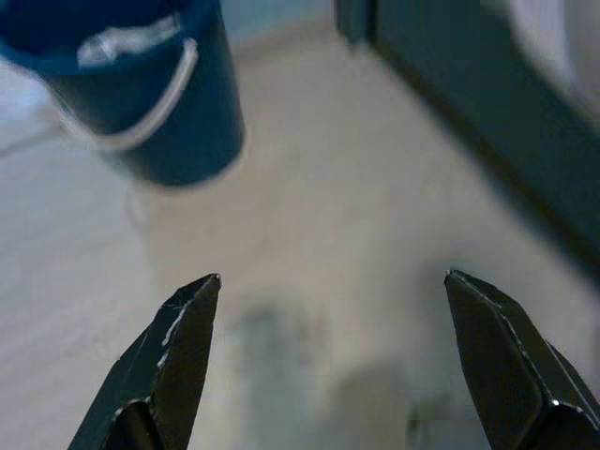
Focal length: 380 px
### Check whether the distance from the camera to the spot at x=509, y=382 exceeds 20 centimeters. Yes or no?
No

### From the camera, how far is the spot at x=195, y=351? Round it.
9 centimeters

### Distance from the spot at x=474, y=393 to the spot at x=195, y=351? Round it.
7 centimeters

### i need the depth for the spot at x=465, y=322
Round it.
10 centimeters

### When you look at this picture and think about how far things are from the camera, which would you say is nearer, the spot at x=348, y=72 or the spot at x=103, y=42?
The spot at x=103, y=42

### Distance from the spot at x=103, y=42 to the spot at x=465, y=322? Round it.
67 centimeters

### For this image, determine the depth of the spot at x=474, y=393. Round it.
9 centimeters

